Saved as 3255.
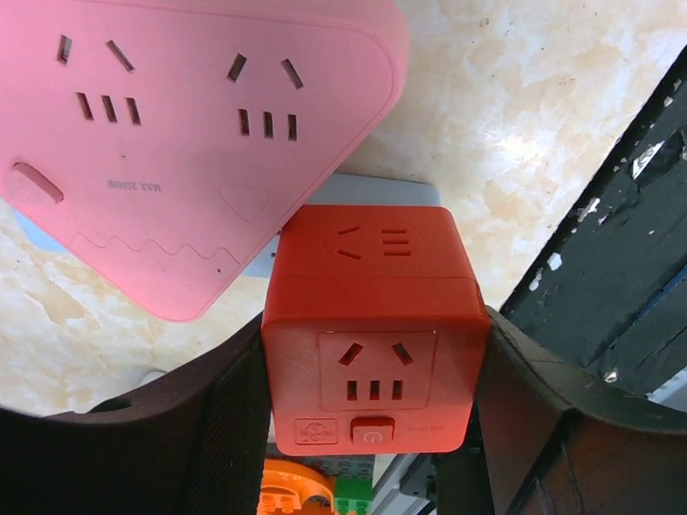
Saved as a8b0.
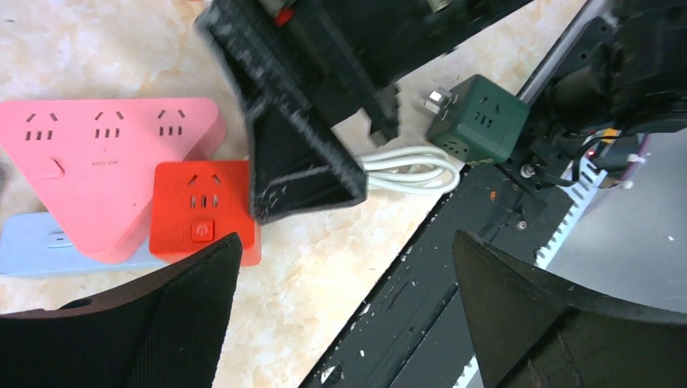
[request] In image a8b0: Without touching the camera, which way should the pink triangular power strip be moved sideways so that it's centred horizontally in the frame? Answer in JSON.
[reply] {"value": "right"}
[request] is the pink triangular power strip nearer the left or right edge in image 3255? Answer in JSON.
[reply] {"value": "left"}
